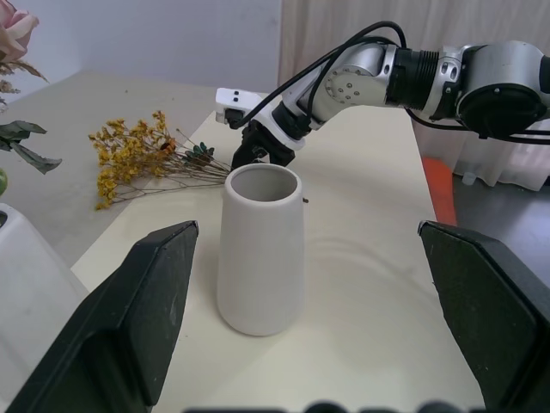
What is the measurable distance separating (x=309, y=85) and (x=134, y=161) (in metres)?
0.24

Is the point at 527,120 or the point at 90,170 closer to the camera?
the point at 527,120

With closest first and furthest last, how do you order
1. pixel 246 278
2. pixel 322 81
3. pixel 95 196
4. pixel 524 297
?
pixel 524 297
pixel 246 278
pixel 322 81
pixel 95 196

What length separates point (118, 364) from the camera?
0.202ft

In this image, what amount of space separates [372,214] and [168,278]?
0.39m

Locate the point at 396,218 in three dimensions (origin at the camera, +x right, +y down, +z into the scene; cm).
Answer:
(15.4, 1.3, 43.0)

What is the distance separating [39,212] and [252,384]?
13.56 inches

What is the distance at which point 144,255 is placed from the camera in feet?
0.24

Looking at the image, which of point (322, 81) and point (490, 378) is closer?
point (490, 378)

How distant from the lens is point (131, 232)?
0.40 metres

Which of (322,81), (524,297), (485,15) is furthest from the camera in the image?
(485,15)

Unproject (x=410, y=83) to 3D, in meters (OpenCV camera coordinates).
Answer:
(0.133, -0.124, 0.332)

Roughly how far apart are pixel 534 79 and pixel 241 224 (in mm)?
280

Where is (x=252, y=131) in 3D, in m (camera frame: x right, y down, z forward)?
(-0.028, -0.092, 0.402)

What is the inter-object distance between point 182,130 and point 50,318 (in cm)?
44.0

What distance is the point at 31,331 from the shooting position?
207mm

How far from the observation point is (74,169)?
0.49 meters

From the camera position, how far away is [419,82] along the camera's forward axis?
0.33 meters

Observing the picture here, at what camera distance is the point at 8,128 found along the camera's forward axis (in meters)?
0.21

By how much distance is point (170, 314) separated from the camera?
0.08 m

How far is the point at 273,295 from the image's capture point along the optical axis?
0.27 m

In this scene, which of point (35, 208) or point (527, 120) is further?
point (35, 208)
